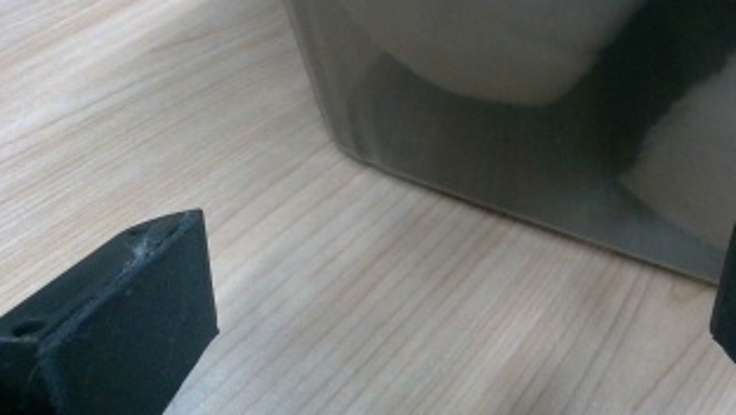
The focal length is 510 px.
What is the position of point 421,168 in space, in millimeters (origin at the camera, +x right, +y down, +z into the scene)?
(18, -13, 169)

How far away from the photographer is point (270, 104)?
20.7 centimetres

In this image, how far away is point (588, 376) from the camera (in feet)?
0.45

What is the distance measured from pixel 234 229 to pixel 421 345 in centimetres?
7.3

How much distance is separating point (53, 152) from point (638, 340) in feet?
0.69

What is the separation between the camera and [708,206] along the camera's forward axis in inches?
4.28

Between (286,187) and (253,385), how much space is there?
2.71 inches

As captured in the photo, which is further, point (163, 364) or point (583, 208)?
point (583, 208)

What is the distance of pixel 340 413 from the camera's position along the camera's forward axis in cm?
13.7

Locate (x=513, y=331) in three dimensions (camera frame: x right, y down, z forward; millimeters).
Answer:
(43, 36, 146)

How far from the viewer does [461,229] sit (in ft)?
0.55

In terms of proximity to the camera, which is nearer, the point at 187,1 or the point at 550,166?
the point at 550,166

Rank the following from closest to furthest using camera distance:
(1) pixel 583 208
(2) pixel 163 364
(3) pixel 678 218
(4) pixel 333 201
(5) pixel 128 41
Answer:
(2) pixel 163 364, (3) pixel 678 218, (1) pixel 583 208, (4) pixel 333 201, (5) pixel 128 41

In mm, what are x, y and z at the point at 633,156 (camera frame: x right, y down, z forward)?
(67, -13, 124)

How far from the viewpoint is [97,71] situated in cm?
22.5

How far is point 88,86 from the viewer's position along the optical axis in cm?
22.0

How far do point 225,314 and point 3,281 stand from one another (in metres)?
0.07

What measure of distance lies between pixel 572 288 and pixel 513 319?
0.02m

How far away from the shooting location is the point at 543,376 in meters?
0.14

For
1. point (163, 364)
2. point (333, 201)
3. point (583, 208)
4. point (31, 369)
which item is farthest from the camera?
point (333, 201)

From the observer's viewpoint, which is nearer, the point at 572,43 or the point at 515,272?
the point at 572,43

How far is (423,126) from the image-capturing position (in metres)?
0.15
